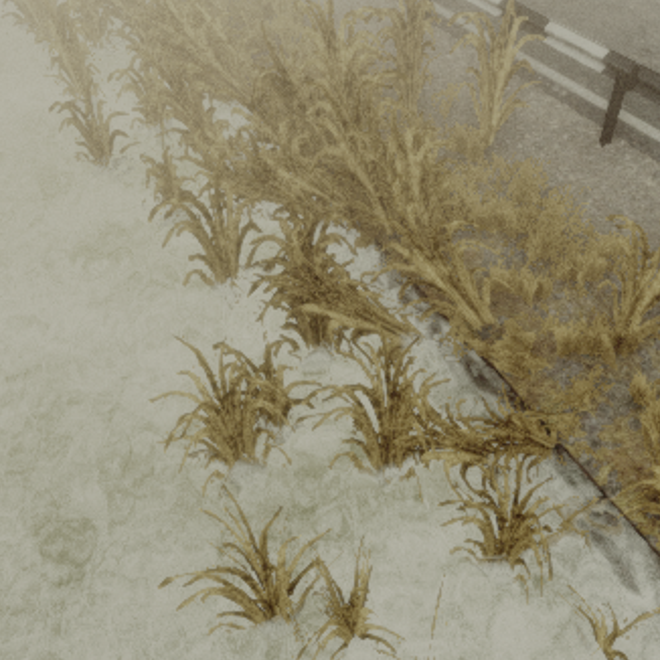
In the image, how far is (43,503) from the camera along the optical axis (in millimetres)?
5722

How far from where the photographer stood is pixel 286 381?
6.48 meters

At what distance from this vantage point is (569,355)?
5469 mm

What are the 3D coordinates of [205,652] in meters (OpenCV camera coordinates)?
(-0.89, 2.34, 4.78)

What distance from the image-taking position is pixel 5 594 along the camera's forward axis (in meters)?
5.19

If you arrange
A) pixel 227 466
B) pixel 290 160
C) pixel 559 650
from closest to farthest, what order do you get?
1. pixel 559 650
2. pixel 227 466
3. pixel 290 160

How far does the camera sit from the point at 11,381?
6.71 meters

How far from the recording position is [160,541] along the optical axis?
5.40 meters

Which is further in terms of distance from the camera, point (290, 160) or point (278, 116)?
point (278, 116)

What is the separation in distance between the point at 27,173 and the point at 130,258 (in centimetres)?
279

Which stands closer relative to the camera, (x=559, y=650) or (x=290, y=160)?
(x=559, y=650)

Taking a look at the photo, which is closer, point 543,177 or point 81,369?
point 81,369

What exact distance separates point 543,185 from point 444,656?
472 cm

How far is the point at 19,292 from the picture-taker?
25.1ft

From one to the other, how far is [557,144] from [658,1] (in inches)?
172

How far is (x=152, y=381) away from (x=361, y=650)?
338cm

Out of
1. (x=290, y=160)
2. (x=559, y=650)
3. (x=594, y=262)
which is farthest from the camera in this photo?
(x=290, y=160)

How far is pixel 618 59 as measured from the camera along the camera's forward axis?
23.9 feet

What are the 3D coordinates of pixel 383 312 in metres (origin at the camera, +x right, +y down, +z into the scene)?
(0.48, -0.15, 5.57)

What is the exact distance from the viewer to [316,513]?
5472mm

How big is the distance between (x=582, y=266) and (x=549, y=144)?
249 cm

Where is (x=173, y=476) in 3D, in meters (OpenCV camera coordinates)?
(-1.37, 1.29, 5.81)

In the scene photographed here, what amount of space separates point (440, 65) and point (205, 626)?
797 cm
